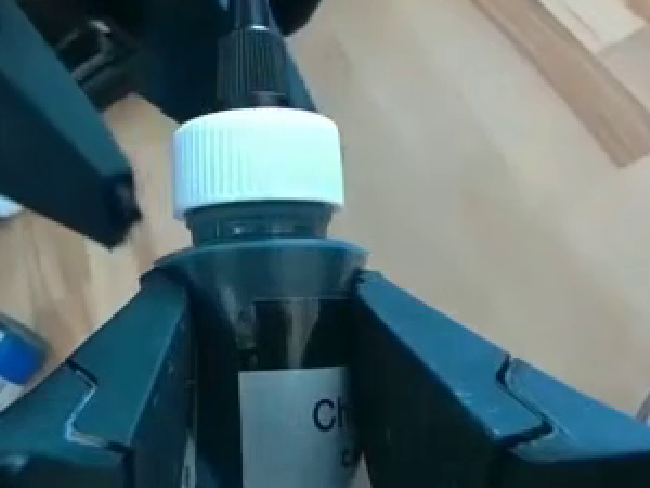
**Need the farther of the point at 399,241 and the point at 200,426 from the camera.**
point at 399,241

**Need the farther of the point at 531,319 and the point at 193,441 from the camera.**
point at 531,319

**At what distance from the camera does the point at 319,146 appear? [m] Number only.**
0.105

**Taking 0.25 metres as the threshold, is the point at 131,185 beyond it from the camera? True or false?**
false

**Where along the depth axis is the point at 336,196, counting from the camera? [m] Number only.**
0.107

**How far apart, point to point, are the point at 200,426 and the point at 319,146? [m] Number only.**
0.043

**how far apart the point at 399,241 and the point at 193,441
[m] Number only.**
0.228

